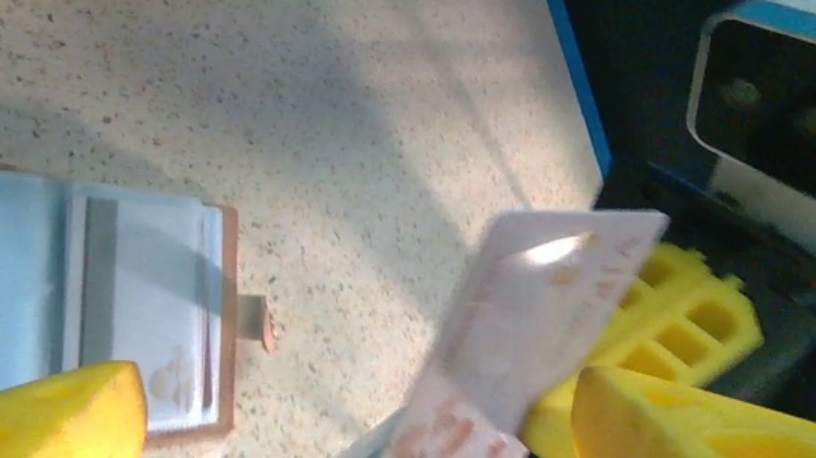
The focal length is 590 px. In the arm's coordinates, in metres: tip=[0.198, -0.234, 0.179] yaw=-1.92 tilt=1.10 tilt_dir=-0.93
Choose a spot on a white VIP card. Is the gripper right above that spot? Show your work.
White VIP card: pixel (548, 276)
Going straight down, the gripper lands at: (4, 398)
Offset right in the picture: about 0.029 m
Offset up in the picture: about 0.020 m
Picture right, in the arm's axes = (cos(yaw), sin(yaw)) = (cos(-1.92), sin(-1.92)) = (-0.342, -0.940)
Picture up, in the arm's axes = (-sin(yaw), cos(yaw)) = (0.940, -0.342)
Move = offset right * picture right + offset up * picture up = 0.029 * (-0.342, -0.940) + 0.020 * (0.940, -0.342) = (0.009, -0.034) m
New position = tip + move = (0.198, -0.234) + (0.009, -0.034) = (0.207, -0.268) m
Distance to move = sqrt(0.009^2 + (-0.034)^2) = 0.035 m
Lined up (within 0.02 m)? 0.035 >= 0.02, so no
